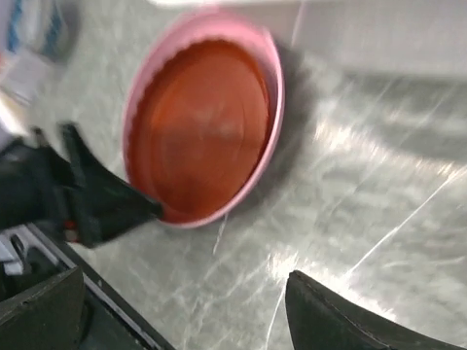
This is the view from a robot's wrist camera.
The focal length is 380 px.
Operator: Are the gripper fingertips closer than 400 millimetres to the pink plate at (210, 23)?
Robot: Yes
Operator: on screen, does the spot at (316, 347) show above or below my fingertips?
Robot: Below
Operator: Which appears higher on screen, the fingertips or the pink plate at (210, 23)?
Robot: The pink plate at (210, 23)
